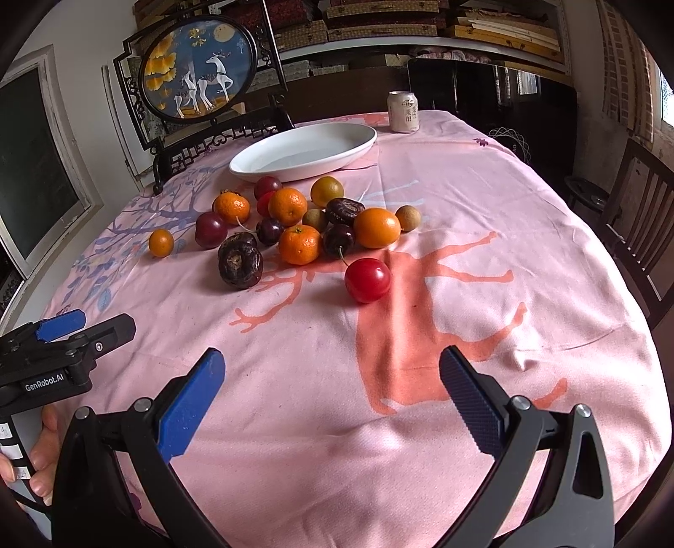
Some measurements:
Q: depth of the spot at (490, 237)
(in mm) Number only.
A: 208
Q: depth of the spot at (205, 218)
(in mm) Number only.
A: 257
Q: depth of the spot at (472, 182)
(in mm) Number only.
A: 284
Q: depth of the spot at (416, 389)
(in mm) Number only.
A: 132
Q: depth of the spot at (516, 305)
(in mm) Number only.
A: 154
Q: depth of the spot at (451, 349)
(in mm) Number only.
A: 98
